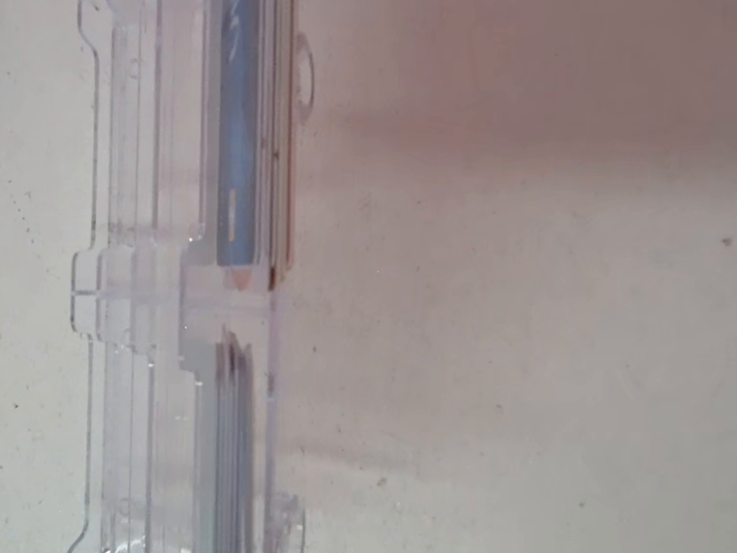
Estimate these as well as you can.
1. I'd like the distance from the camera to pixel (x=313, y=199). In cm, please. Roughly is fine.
around 23 centimetres
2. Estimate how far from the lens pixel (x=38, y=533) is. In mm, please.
around 250 millimetres
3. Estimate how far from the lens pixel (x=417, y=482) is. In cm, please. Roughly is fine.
around 22 centimetres
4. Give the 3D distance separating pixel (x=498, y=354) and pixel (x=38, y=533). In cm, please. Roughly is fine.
around 19 centimetres
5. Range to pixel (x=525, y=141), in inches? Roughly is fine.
around 9 inches
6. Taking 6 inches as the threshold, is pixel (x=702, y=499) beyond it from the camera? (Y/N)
Y
